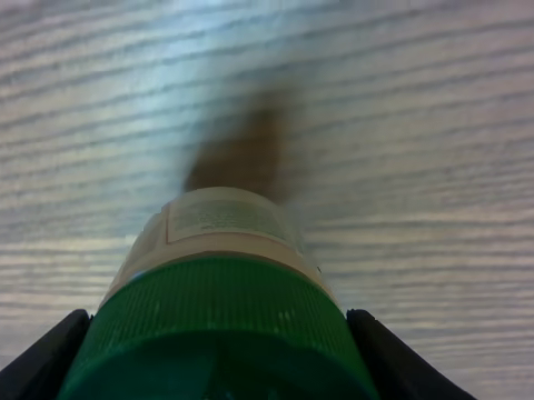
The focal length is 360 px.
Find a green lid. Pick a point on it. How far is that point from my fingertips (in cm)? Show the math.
Where the fingertips would meet: at (228, 330), depth: about 9.5 cm
Green lid: at (221, 328), depth: about 6.0 cm
Ahead = object depth - fingertip depth = 6.0 - 9.5 = -3.5 cm
Right of the fingertips: about -0.1 cm
Down from the fingertips: about -1.3 cm
Total distance = sqrt(ahead^2 + right^2 + down^2) = sqrt((-3.5)^2 + (-0.1)^2 + (-1.3)^2) = 3.7 cm
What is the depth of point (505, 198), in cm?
17.5
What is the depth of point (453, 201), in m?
0.177
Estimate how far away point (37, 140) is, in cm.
17.5
